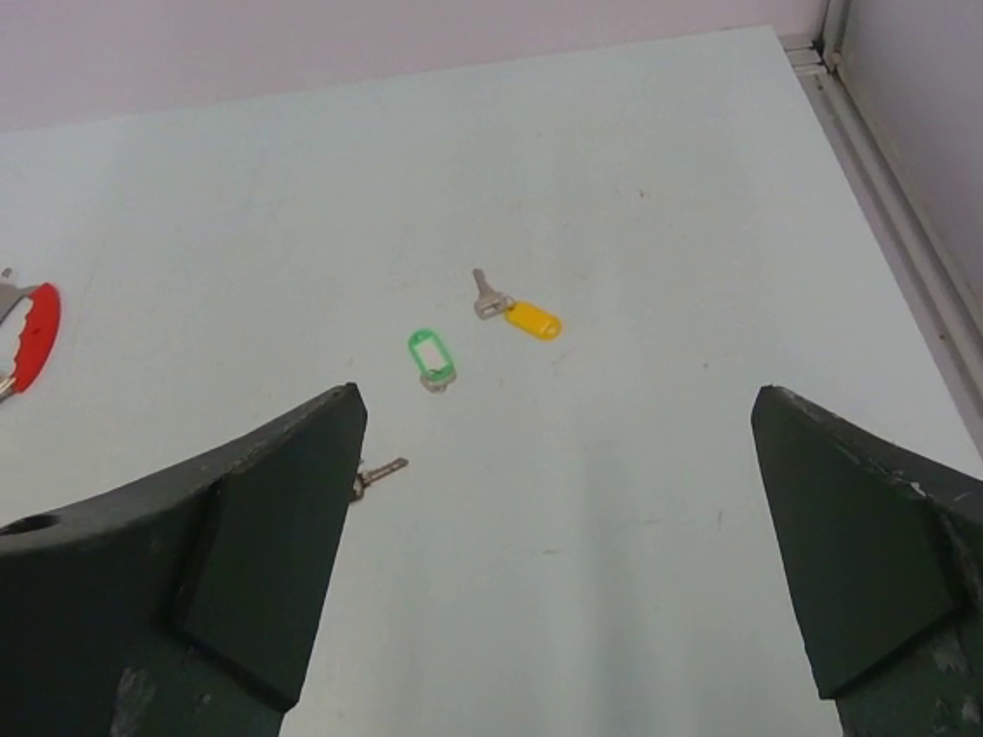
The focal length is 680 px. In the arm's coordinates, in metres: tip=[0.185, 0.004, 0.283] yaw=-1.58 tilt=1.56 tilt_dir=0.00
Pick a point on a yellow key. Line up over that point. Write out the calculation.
Yellow key: pixel (538, 321)
Spot straight below the gripper: (631, 674)
Offset right in the image ≈ -0.054 m
Offset up in the image ≈ 0.239 m
Image right, in the arm's axes = (cos(yaw), sin(yaw)) = (cos(-1.58), sin(-1.58)) = (-0.009, -1.000)
Image up, in the arm's axes = (-sin(yaw), cos(yaw)) = (1.000, -0.009)
Move = offset right * image right + offset up * image up = -0.054 * (-0.009, -1.000) + 0.239 * (1.000, -0.009) = (0.239, 0.052) m
New position = tip + move = (0.185, 0.004) + (0.239, 0.052) = (0.424, 0.056) m
Length of the move = sqrt(0.239^2 + 0.052^2) = 0.245 m
Lined up before moving (within 0.02 m)? 0.245 >= 0.02, so no
